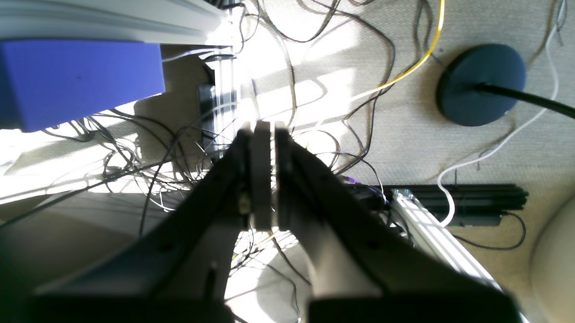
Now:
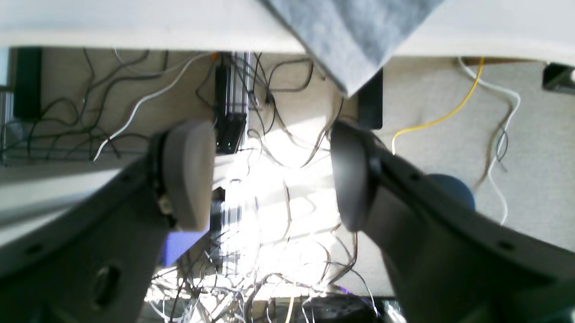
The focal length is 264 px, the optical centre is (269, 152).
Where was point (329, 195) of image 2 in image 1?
[345, 76]
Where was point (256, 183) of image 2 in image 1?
[253, 62]
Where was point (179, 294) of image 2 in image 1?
[178, 187]
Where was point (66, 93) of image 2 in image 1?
out of view
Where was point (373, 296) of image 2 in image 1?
[383, 186]
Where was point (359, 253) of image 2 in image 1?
[372, 143]
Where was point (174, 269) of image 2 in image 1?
[168, 163]
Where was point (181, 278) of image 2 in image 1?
[178, 172]
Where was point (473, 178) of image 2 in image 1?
[530, 50]
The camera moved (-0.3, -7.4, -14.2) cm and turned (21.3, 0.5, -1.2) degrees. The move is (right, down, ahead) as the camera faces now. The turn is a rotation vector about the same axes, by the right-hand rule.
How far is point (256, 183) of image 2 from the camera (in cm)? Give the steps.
Same point in image 1: (253, 62)
Lens distortion: small
Without the rotation = (253, 62) rotated by (-21.3, -0.5, 1.2) degrees = (252, 163)
Disparity in y = 163 - 183 = -20 px
Pixels from centre = 163 - 152 = 11 px
Depth = (focal length × move down - pixels from centre × move ahead) / disparity = (264 × (-7.4) - 11 × (-14.2)) / (-20) = (-1953.6 - (-156.2)) / (-20) = -1797.4 / (-20) = 89.9 cm
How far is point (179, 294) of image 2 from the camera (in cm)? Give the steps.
Same point in image 1: (178, 187)
Lens distortion: small
Without the rotation = (178, 187) rotated by (-21.3, -0.5, 1.2) degrees = (161, 295)
Disparity in x = 161 - 179 = -18 px
Pixels from centre = 161 - 269 = -108 px
Depth = (focal length × move right - pixels from centre × move ahead) / disparity = (264 × (-0.3) - (-108) × (-14.2)) / (-18) = (-79.2 - 1533.6) / (-18) = -1612.8 / (-18) = 89.6 cm
